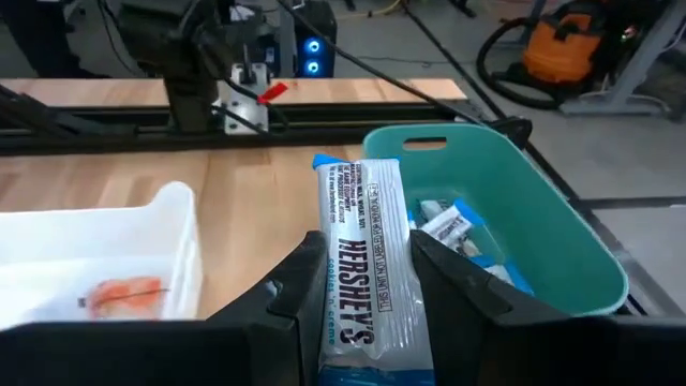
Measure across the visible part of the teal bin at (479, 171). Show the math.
Real span ≈ 21.8 cm
Edge pixels: (390, 126), (627, 291)
Span in the image = √((627 - 390)² + (291 - 126)²) = 289 px
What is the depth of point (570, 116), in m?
2.310
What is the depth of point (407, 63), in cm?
279.2
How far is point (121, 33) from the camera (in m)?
0.317
